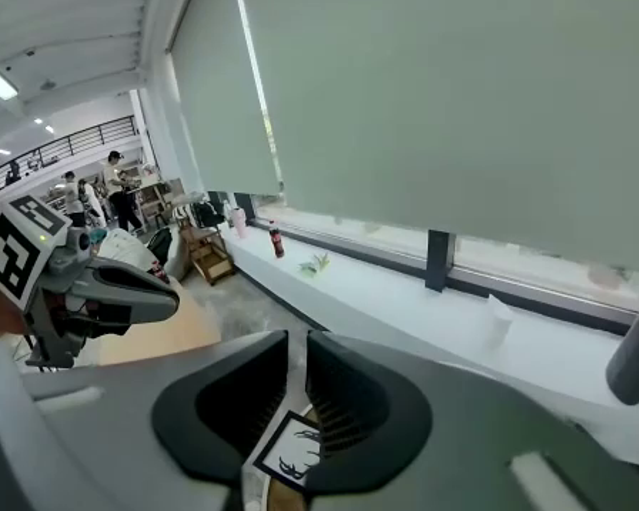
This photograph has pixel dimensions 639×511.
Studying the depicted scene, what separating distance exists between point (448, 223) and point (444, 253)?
0.159 m

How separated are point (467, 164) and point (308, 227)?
1172mm

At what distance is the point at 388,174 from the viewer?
0.704m

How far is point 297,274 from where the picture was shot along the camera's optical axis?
115.6 cm

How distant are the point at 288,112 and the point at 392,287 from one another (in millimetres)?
933

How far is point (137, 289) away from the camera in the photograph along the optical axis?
0.582ft

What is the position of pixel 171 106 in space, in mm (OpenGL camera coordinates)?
(-1758, 1750, -1870)

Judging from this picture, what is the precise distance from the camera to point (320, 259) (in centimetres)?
117.5

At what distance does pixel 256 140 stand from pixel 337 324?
1.159m

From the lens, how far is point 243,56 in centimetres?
87.0

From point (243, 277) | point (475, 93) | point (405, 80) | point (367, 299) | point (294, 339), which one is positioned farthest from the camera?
point (243, 277)

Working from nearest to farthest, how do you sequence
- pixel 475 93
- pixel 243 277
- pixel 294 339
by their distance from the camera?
pixel 475 93 < pixel 294 339 < pixel 243 277

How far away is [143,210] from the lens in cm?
305.7

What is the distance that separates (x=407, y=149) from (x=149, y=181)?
4.317m

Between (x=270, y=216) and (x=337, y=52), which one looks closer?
(x=337, y=52)

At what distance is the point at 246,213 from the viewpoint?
1994mm

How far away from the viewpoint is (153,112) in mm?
2266

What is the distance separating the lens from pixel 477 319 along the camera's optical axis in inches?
26.65

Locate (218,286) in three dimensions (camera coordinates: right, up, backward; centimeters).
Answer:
(-94.3, -30.3, -191.1)

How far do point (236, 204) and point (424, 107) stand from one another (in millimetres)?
1834

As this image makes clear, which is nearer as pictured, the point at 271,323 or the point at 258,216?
the point at 271,323

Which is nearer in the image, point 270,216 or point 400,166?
point 400,166

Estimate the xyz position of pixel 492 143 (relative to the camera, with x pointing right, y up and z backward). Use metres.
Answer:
(0.457, 0.277, -0.433)
